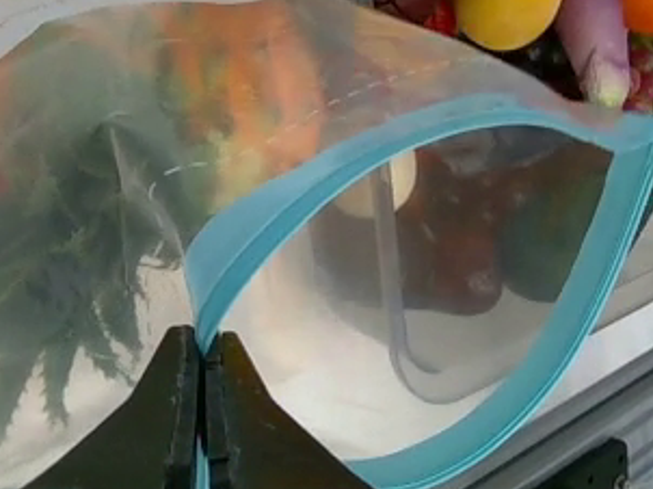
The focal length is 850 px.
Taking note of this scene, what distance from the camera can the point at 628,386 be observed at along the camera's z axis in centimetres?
73.7

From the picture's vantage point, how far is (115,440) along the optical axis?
90 millimetres

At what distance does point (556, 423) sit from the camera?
2.209 ft

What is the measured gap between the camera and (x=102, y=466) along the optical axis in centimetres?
8.2

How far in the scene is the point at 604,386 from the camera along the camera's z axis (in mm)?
712

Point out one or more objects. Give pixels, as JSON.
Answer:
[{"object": "toy pineapple", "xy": [174, 124]}, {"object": "zip-top bag", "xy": [65, 81]}]

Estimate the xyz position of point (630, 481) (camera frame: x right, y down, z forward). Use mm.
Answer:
(250, 197, 735)

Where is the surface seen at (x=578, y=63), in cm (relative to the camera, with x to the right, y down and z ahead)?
(13.9, -10.1, 49.0)

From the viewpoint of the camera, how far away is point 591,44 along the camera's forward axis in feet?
1.584

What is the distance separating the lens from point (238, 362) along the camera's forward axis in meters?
0.123

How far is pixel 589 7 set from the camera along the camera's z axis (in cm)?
48.2
